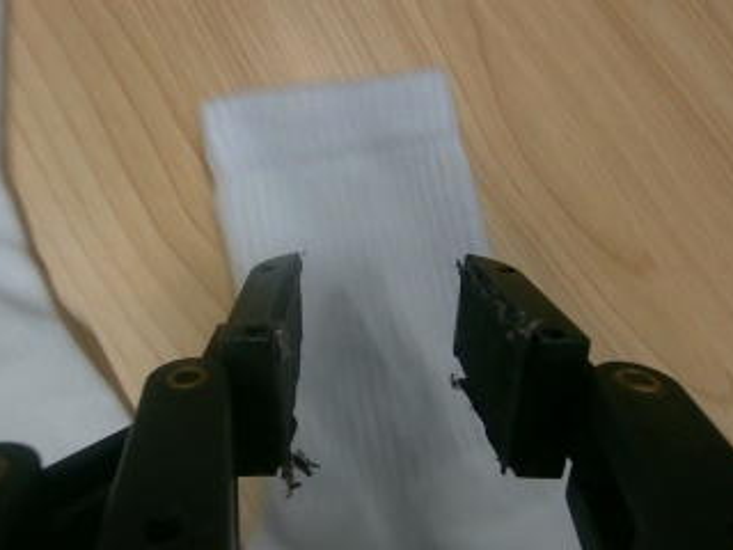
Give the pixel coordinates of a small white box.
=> no small white box visible
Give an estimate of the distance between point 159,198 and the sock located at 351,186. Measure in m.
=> 0.052 meters
